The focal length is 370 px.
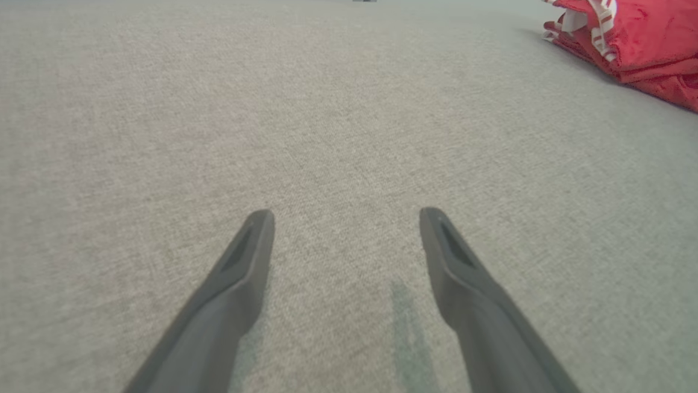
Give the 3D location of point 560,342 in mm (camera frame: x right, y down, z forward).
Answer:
(72, 50, 129)

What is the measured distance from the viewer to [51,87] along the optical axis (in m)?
0.16

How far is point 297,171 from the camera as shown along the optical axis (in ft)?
0.49

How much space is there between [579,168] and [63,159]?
24.3 cm

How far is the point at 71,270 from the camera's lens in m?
0.10

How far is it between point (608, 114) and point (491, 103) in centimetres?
11.6

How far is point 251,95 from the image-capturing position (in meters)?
0.18

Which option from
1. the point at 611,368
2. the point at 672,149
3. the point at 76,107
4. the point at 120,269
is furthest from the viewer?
the point at 672,149

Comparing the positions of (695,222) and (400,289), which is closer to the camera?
(400,289)

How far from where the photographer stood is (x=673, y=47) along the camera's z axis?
12.68 inches

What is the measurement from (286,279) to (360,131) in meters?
0.09

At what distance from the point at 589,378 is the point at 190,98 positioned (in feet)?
0.63

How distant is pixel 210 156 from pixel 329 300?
74 mm

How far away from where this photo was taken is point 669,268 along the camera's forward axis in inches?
6.69

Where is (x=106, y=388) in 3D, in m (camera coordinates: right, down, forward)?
(-0.057, 0.045, 0.088)

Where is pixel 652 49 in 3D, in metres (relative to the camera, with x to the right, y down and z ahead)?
(0.284, -0.137, 0.325)

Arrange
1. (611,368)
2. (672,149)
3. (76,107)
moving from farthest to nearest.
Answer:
(672,149)
(76,107)
(611,368)

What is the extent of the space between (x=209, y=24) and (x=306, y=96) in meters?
0.10

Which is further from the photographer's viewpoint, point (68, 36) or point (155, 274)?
point (68, 36)

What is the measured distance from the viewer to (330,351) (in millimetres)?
106

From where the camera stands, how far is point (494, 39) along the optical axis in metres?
0.35

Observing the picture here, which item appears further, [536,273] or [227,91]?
[227,91]

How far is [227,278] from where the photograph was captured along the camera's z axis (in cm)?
7.9
